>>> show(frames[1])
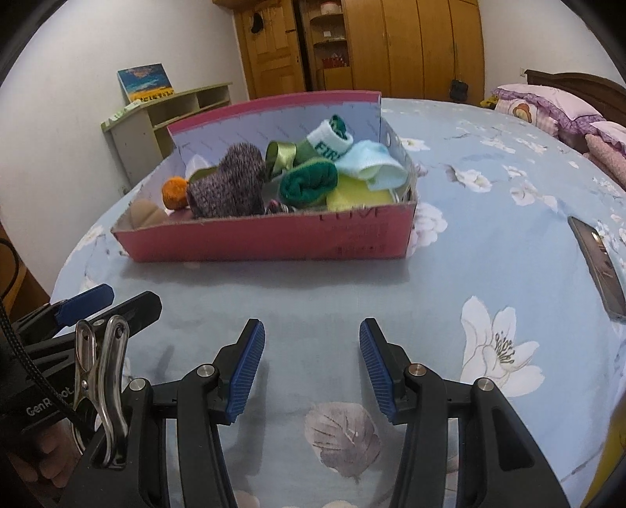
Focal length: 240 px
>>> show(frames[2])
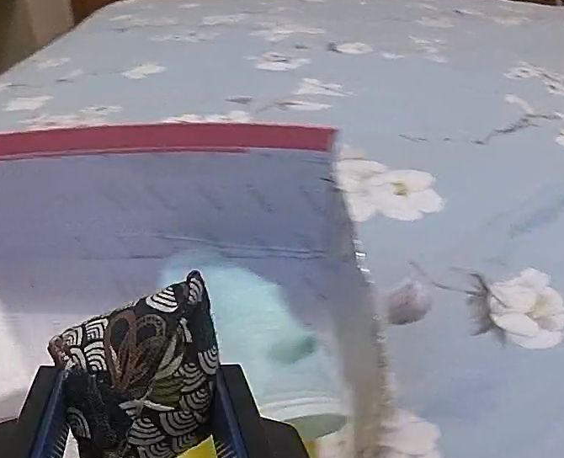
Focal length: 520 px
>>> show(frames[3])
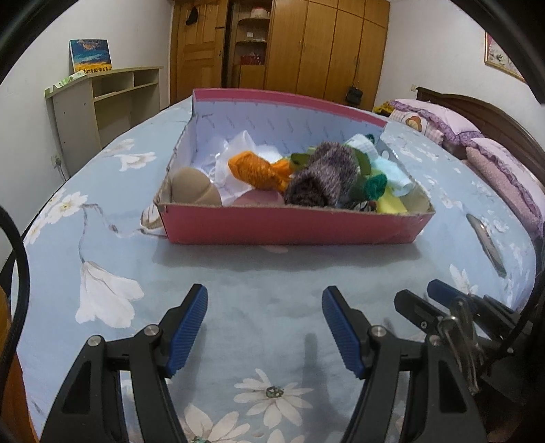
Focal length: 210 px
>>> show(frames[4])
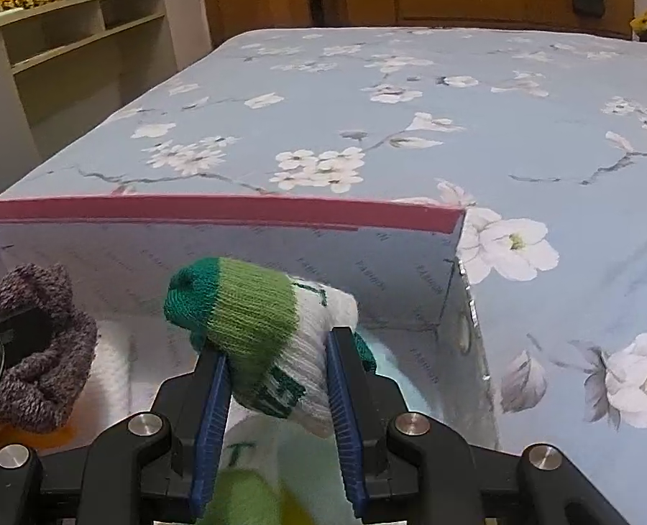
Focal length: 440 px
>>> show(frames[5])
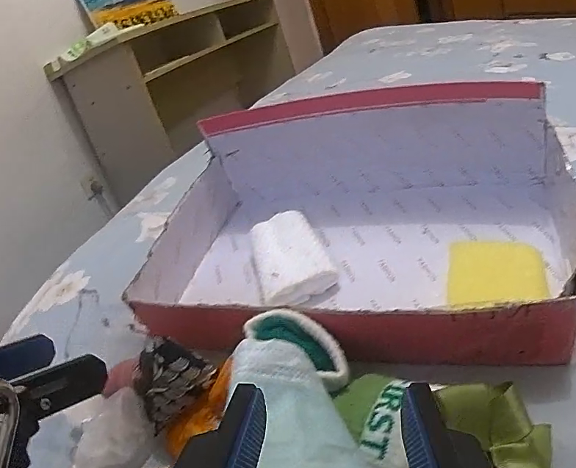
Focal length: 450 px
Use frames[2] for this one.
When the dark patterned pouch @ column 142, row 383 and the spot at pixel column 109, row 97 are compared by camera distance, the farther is the spot at pixel column 109, row 97.
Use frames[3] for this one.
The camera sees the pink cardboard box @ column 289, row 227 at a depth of 165 millimeters.
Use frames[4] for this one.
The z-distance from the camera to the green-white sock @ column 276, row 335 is 112 millimeters.
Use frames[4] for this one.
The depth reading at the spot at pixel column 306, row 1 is 2664 millimeters.
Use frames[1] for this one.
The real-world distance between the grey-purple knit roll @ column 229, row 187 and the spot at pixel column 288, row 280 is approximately 82 millimeters.
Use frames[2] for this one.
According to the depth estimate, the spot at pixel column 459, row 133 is 486 millimeters from the camera.
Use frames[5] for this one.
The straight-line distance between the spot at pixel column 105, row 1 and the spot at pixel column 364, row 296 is 1813 millimeters.
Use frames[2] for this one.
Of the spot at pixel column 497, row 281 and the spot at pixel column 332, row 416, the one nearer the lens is the spot at pixel column 332, row 416.
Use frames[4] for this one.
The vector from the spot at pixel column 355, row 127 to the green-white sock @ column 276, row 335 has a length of 409 millimeters.
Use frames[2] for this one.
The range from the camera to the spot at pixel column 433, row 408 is 222 millimeters.
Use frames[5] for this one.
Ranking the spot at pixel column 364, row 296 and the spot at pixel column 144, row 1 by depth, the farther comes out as the spot at pixel column 144, row 1.
